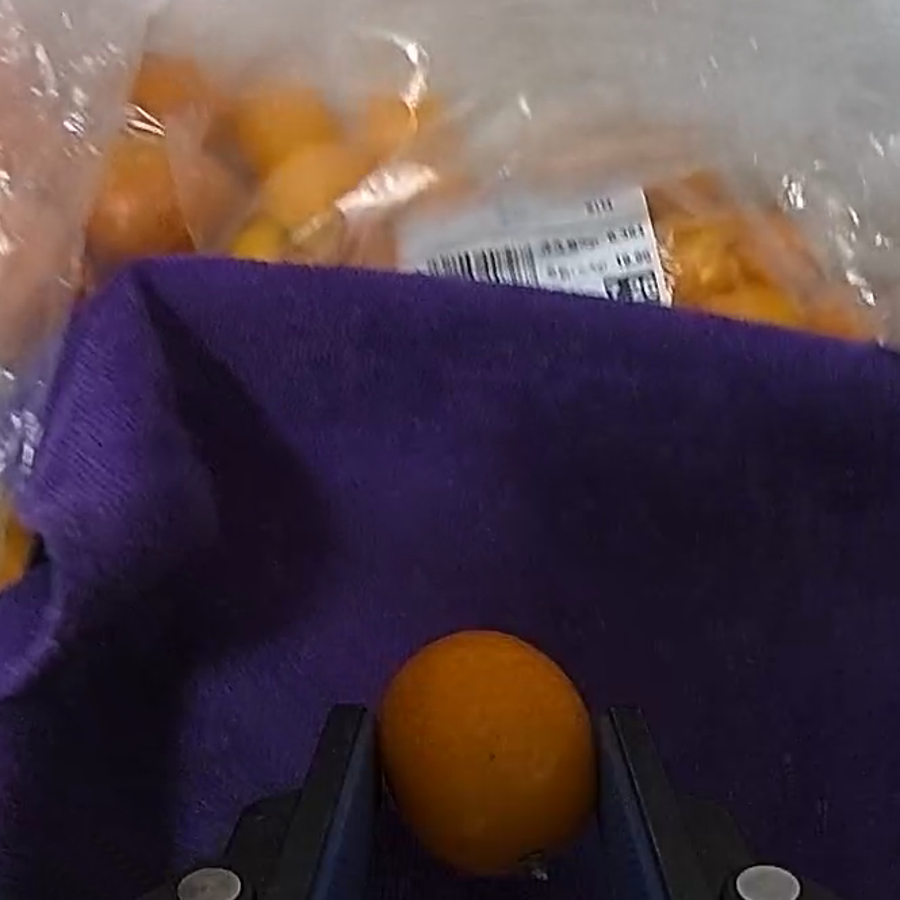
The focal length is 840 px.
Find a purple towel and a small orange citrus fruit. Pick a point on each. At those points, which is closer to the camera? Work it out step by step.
Purple towel: at (635, 501), depth ~ 17.3 cm
Small orange citrus fruit: at (489, 751), depth ~ 10.9 cm
Depths: 10.9 < 17.3
Closer: small orange citrus fruit
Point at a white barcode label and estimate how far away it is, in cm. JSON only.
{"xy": [547, 251], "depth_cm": 17.3}
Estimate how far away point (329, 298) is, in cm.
14.9
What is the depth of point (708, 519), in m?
0.17
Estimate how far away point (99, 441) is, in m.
0.11
